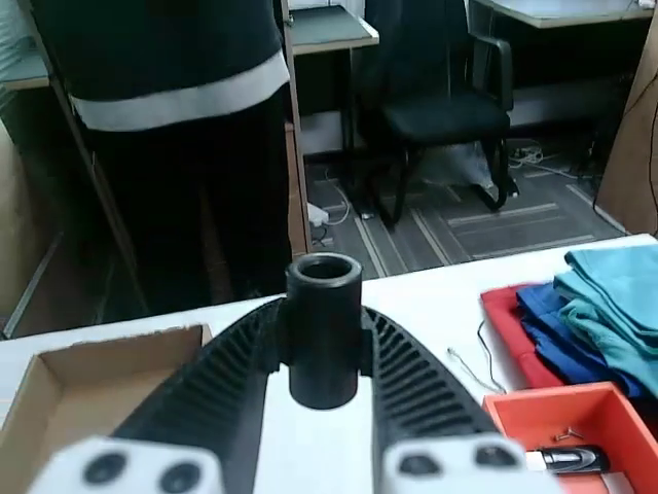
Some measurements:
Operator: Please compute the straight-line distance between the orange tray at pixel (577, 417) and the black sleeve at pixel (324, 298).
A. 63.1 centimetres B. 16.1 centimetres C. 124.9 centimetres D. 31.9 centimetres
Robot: D
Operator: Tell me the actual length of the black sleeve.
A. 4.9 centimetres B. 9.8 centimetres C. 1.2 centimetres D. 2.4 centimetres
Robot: A
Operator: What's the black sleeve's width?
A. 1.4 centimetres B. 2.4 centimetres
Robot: B
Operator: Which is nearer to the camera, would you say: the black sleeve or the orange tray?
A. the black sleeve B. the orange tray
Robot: A
